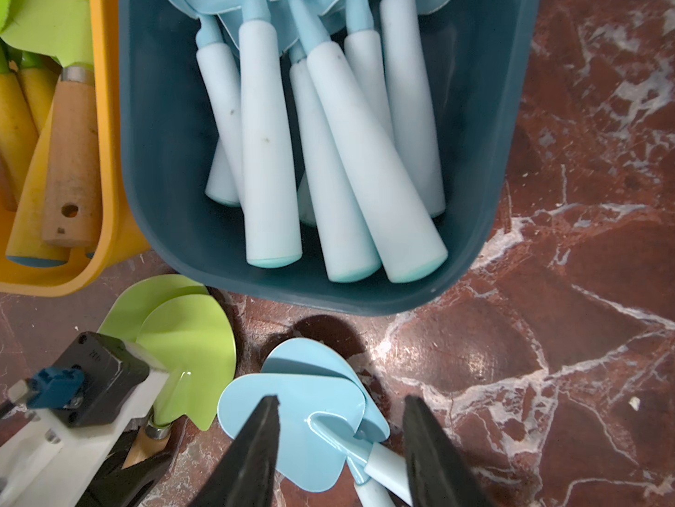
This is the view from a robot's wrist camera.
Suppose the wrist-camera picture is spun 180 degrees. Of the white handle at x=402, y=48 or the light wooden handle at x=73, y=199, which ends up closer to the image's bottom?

the white handle

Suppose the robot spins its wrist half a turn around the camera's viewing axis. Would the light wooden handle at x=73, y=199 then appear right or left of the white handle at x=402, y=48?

right

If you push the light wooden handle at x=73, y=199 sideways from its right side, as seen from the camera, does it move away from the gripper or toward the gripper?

away from the gripper

